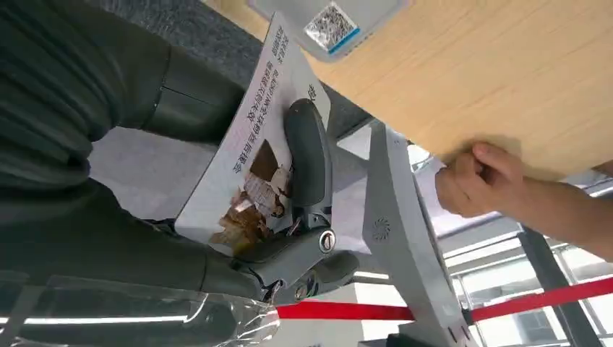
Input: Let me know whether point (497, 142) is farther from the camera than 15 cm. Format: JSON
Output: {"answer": true}
